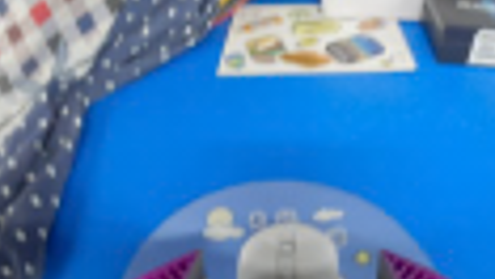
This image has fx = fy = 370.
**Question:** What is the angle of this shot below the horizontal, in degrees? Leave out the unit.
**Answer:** 47

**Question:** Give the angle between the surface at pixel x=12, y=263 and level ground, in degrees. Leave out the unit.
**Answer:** 58

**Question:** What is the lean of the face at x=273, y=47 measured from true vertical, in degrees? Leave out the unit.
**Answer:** 89

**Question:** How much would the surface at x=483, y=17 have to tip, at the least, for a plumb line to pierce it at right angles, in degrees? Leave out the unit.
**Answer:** 4

